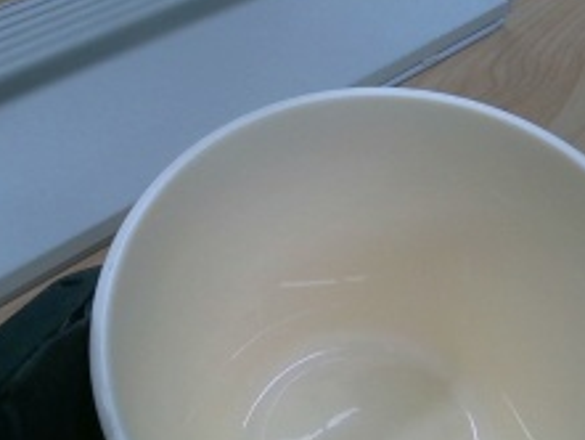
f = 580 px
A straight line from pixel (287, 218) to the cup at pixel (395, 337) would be 4.2cm long.
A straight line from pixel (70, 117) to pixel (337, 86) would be 11.2cm long.
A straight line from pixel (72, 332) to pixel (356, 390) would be 6.6cm long.
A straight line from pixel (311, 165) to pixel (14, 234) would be 14.8cm long.
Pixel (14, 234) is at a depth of 20.6cm.
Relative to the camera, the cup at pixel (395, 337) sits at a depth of 12.5cm.
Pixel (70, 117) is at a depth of 24.2cm.
